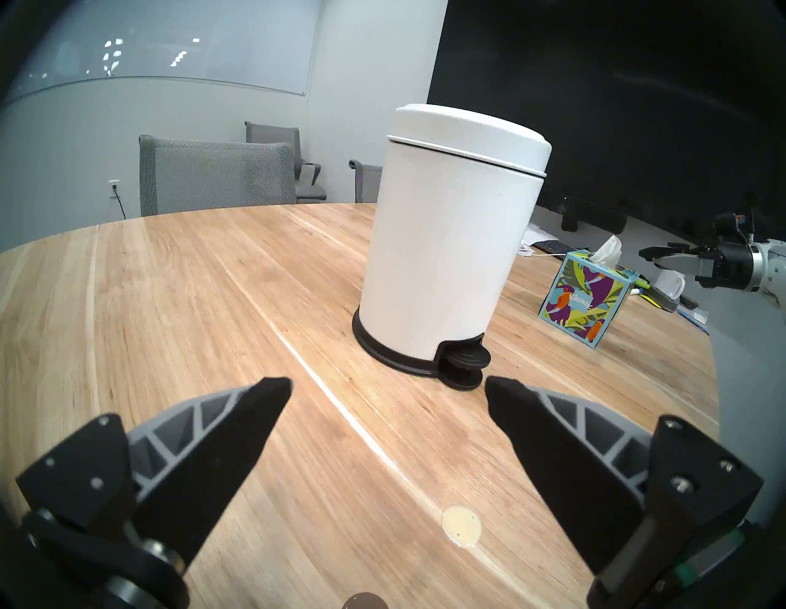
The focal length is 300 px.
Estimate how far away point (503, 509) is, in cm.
22.2
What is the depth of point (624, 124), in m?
0.868
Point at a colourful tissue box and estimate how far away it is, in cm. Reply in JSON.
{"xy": [585, 296], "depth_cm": 47.5}
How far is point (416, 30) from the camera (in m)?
1.443
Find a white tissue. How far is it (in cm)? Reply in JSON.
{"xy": [607, 257], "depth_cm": 45.5}
